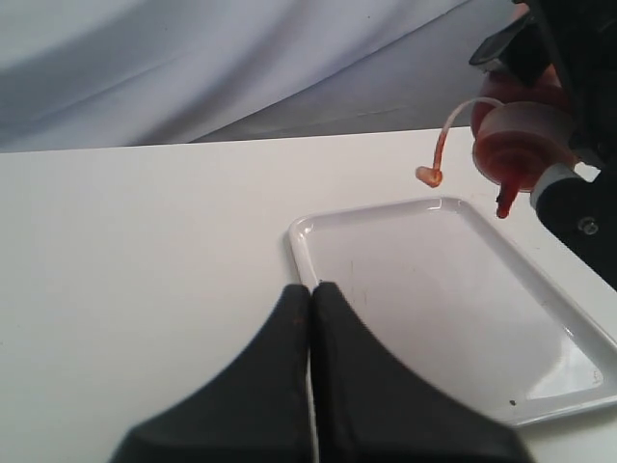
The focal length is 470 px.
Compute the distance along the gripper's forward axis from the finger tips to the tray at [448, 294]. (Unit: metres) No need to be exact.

0.23 metres.

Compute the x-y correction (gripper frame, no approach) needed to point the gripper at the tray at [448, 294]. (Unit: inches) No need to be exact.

Right 4 inches, down 5 inches.

